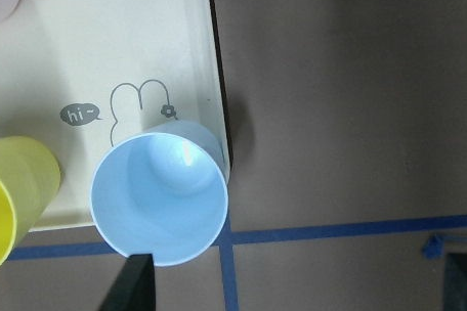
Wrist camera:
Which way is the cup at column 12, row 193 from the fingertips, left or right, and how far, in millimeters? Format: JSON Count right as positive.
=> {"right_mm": -153}
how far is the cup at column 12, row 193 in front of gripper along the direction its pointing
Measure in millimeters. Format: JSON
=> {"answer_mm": 102}
